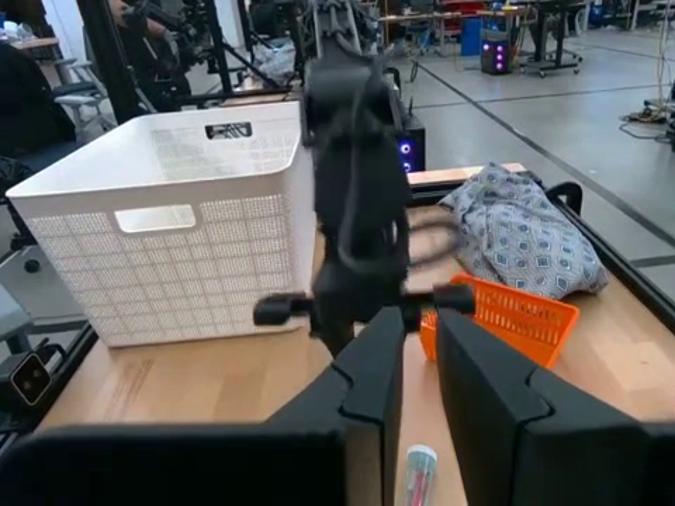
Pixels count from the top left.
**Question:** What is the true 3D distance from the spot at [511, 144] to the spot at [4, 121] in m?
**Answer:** 3.21 m

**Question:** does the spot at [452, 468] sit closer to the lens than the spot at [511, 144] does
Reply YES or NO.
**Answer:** YES

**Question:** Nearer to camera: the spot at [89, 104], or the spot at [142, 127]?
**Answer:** the spot at [142, 127]

